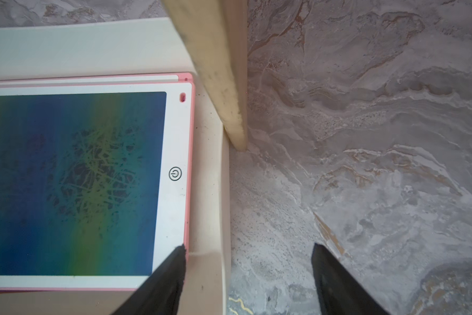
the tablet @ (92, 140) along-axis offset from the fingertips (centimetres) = 10.6
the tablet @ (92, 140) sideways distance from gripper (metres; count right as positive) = -0.161
